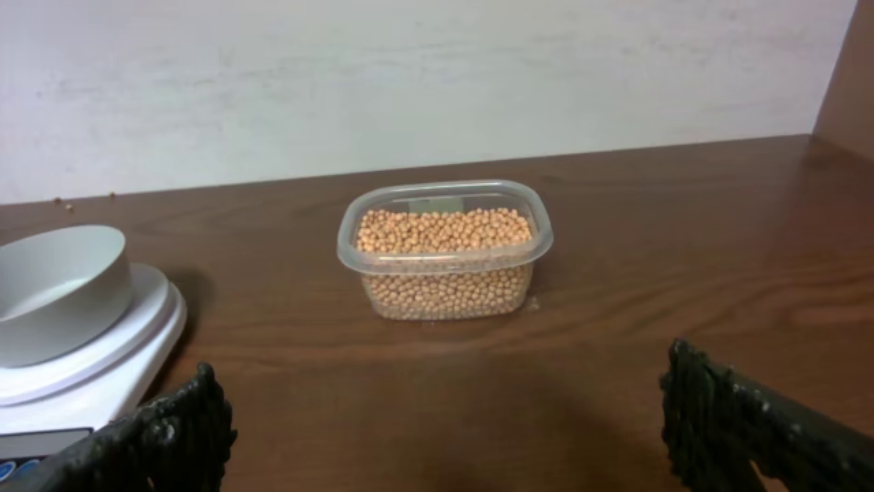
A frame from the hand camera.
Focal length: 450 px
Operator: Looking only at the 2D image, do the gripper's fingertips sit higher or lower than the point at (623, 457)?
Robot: higher
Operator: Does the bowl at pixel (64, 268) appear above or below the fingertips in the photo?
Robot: above
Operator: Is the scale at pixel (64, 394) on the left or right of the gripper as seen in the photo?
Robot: left
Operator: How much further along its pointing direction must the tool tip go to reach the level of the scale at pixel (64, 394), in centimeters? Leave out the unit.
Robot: 14.5
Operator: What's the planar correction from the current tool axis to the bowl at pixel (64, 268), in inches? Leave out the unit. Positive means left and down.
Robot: 11.7, 3.7
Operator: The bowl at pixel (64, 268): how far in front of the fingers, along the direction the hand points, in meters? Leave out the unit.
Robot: 0.239
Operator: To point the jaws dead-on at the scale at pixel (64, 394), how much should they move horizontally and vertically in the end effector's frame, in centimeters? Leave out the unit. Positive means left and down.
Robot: 24.0, 13.6
